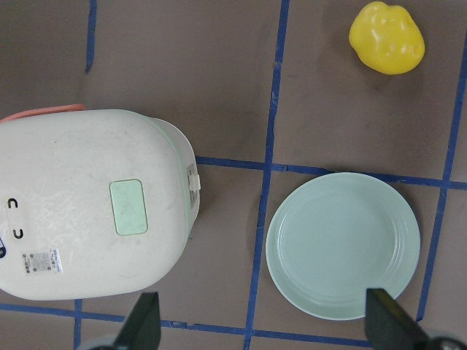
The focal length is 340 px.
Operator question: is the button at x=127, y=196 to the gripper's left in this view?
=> yes
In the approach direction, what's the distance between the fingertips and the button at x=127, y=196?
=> About 11.3cm.
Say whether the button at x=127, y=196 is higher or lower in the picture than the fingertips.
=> Higher.
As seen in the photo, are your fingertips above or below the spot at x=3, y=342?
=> Above.
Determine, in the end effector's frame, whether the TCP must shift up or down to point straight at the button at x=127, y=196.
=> Up.
